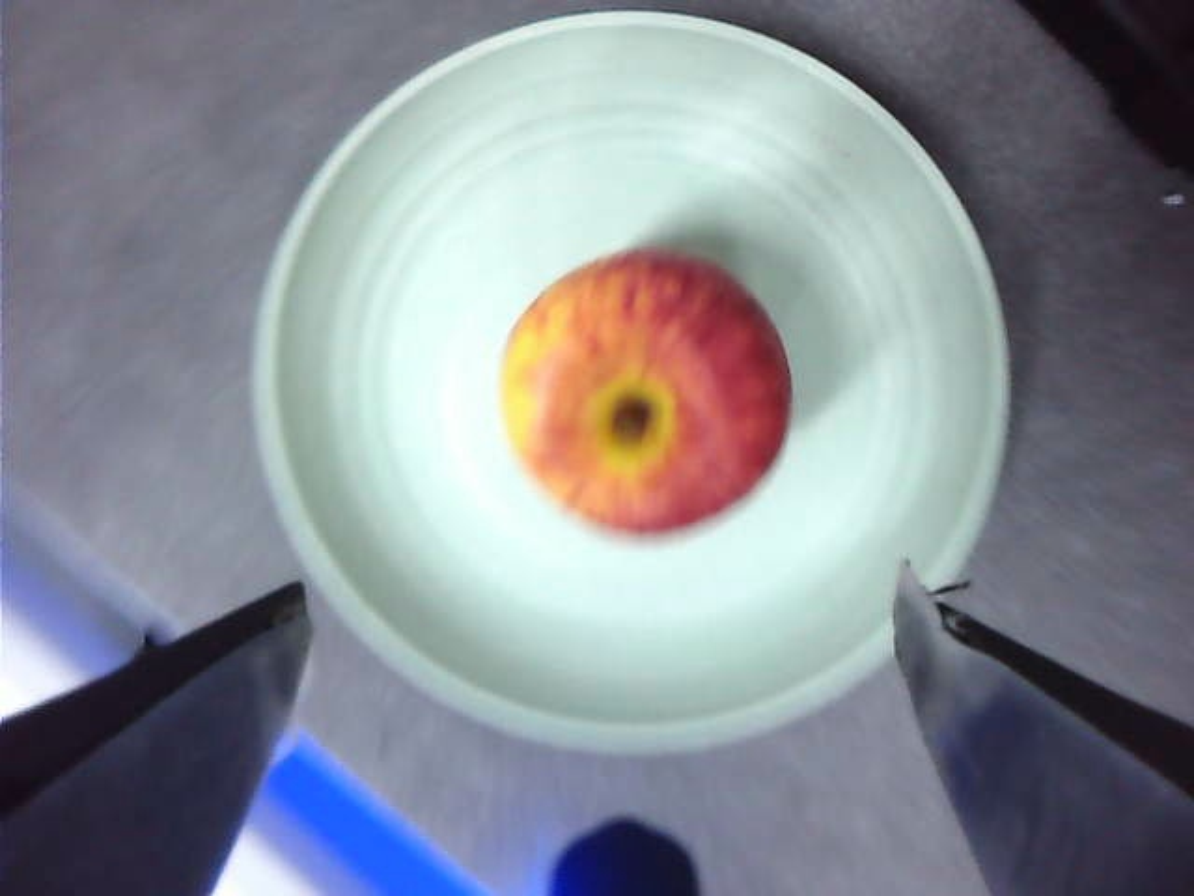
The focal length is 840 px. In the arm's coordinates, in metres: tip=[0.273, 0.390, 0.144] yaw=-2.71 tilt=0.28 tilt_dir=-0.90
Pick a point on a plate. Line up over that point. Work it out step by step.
Plate: at (579, 139)
Where the gripper would land: (627, 529)
Error right in the image ≈ -0.018 m
Error up in the image ≈ 0.100 m
Image right, in the arm's axes = (cos(yaw), sin(yaw)) = (cos(-2.71), sin(-2.71)) = (-0.908, -0.418)
Image up, in the arm's axes = (-sin(yaw), cos(yaw)) = (0.418, -0.908)
Move = error right · image right + error up · image up = -0.018 · (-0.908, -0.418) + 0.100 · (0.418, -0.908) = (0.058, -0.083) m
New position = tip + move = (0.273, 0.390) + (0.058, -0.083) = (0.331, 0.307) m
Length of the move = √(0.058² + (-0.083)²) = 0.101 m
Lined up before the move (within 0.02 m)? 0.101 ≥ 0.02, so no
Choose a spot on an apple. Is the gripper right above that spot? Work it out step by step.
Apple: at (644, 368)
Where the gripper would land: (627, 529)
Error right in the image ≈ 0.003 m
Error up in the image ≈ 0.037 m
Image right, in the arm's axes = (cos(yaw), sin(yaw)) = (cos(-2.71), sin(-2.71)) = (-0.908, -0.418)
Image up, in the arm's axes = (-sin(yaw), cos(yaw)) = (0.418, -0.908)
Move = error right · image right + error up · image up = 0.003 · (-0.908, -0.418) + 0.037 · (0.418, -0.908) = (0.013, -0.035) m
New position = tip + move = (0.273, 0.390) + (0.013, -0.035) = (0.286, 0.355) m
Length of the move = √(0.013² + (-0.035)²) = 0.037 m
Lined up (within 0.02 m)? 0.037 ≥ 0.02, so no
